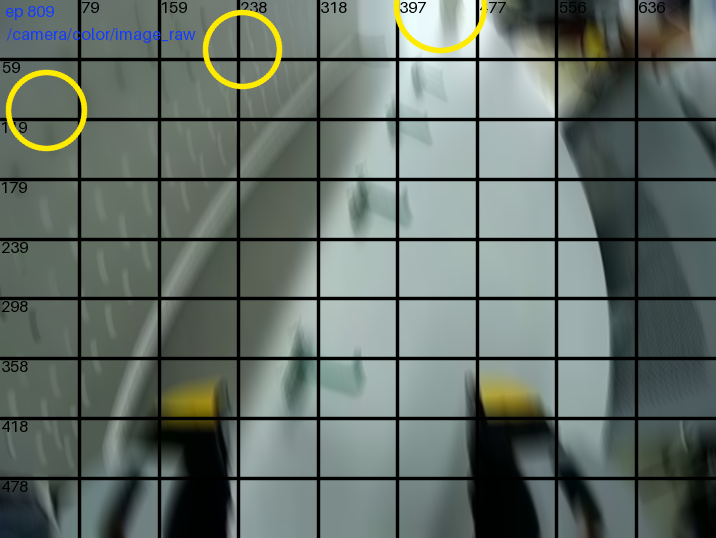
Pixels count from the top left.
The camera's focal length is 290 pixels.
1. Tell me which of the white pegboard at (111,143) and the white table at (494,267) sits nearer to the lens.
The white pegboard
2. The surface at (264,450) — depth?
About 146 millimeters
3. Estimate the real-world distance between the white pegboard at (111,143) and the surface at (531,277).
About 297 millimeters
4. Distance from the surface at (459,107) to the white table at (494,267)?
About 238 millimeters
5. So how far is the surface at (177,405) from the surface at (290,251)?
About 146 millimeters
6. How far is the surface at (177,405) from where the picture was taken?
About 82 millimeters
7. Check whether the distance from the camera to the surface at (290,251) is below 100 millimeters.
No
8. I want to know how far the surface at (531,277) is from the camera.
About 200 millimeters
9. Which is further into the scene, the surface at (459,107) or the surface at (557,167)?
The surface at (459,107)
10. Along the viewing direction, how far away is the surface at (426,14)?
About 650 millimeters
